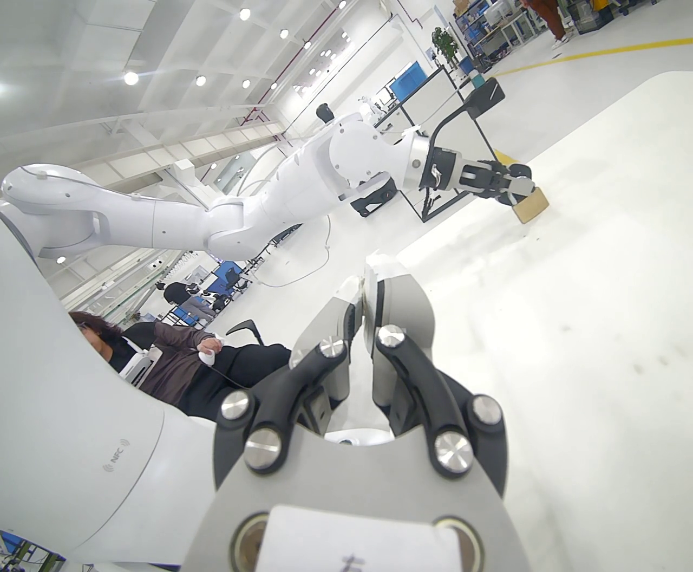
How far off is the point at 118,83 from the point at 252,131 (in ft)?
9.502

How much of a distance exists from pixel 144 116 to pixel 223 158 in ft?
5.534

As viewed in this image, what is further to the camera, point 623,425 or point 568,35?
point 568,35

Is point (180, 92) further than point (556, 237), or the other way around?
point (180, 92)

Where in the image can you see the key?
(363, 299)

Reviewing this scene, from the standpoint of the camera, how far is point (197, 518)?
0.987ft

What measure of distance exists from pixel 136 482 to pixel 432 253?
573mm

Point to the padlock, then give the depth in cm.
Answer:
(531, 204), 36.8 cm

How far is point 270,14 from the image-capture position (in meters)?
4.009

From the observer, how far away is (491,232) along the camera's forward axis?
0.423m

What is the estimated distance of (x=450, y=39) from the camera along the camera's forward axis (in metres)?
4.444

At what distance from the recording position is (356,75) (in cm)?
525.7

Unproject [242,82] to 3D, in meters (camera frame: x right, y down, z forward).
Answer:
(-2.212, -3.819, 4.942)

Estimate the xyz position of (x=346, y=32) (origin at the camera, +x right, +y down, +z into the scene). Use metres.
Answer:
(-0.133, -4.862, 4.957)

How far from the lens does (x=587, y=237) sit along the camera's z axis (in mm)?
289

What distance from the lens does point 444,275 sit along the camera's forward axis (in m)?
0.436

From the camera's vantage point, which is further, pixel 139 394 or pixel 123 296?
pixel 123 296

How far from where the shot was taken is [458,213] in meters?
0.549

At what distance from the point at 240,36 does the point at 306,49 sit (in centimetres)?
162.8
